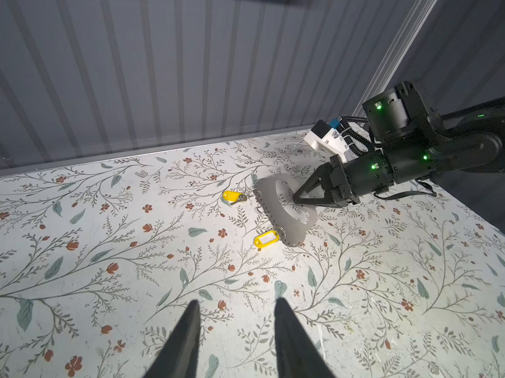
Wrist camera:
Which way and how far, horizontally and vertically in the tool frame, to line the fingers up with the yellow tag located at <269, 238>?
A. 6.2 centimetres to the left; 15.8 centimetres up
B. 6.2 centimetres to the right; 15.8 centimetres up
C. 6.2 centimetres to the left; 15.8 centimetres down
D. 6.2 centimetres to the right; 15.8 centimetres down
D
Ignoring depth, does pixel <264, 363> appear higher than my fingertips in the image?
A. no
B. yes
A
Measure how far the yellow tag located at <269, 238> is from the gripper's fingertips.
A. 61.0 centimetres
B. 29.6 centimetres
B
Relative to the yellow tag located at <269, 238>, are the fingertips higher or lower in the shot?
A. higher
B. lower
B
